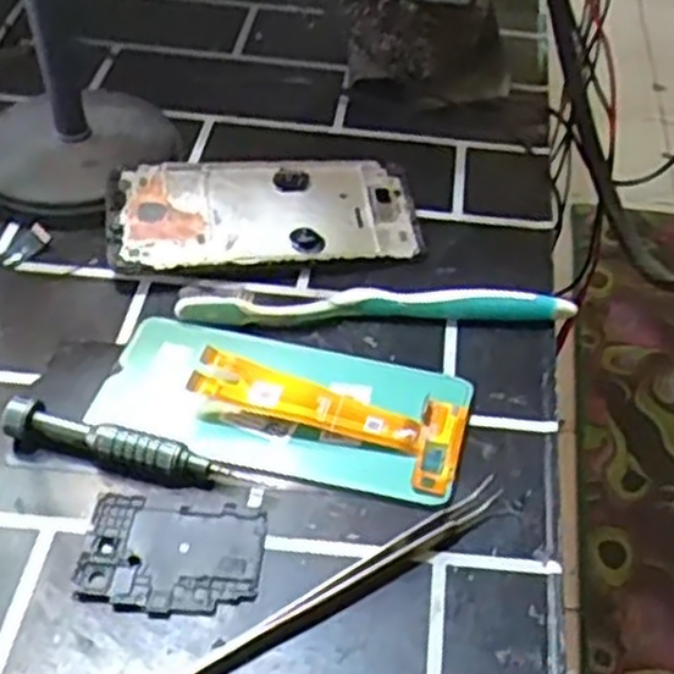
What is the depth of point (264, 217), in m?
0.477
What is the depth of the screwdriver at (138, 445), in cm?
37.5
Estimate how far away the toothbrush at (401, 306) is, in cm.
44.3
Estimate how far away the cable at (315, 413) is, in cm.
39.8
